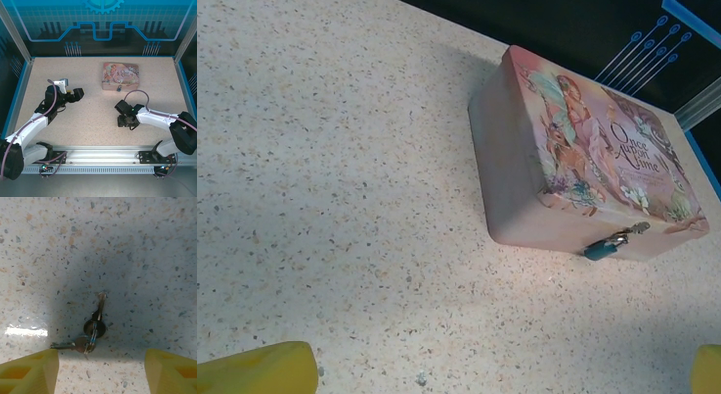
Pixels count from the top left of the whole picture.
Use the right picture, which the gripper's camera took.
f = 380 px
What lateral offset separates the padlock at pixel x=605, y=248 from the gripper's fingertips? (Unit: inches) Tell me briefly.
Maybe 4.0 in right.
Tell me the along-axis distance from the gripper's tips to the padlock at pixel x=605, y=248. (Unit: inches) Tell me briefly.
Roughly 10.2 in.
